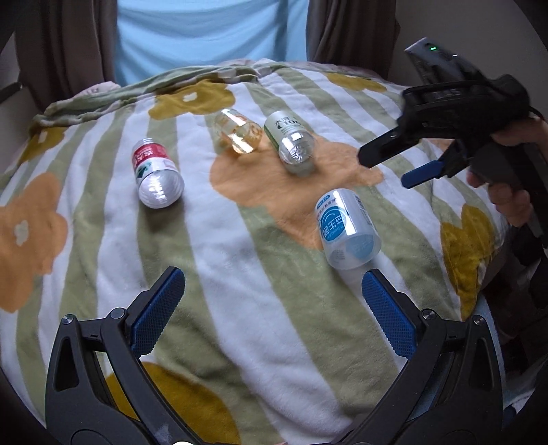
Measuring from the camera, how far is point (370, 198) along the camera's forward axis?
1.016 ft

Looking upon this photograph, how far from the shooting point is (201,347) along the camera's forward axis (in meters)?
0.168

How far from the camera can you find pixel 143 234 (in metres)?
0.251

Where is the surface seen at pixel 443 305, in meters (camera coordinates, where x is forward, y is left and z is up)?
(0.190, -0.226, -0.122)

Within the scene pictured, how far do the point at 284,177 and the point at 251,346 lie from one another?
24.4cm

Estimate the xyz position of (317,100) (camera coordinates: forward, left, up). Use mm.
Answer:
(513, -123, 313)

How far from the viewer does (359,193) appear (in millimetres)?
315

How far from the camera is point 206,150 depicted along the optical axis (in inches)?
14.43

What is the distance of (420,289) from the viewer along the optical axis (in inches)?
8.33

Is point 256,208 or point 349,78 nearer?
point 256,208

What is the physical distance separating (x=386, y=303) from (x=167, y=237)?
10.10 inches

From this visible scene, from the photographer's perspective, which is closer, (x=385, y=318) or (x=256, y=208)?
(x=385, y=318)

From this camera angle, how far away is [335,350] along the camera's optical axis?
17.4 centimetres

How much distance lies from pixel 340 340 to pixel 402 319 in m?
0.148

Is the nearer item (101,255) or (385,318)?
(385,318)

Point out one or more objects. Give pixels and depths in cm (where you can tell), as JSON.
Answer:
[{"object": "green-label cup", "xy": [291, 142], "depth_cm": 32.7}, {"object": "light-blue shirt", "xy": [205, 34]}, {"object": "clear orange-print cup", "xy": [239, 131]}, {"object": "red-label cup", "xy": [156, 176], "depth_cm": 25.0}, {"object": "blue-label cup", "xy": [346, 229], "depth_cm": 19.6}]

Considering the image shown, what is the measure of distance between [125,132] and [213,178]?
11.69 inches

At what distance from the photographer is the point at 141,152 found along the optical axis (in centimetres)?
26.8
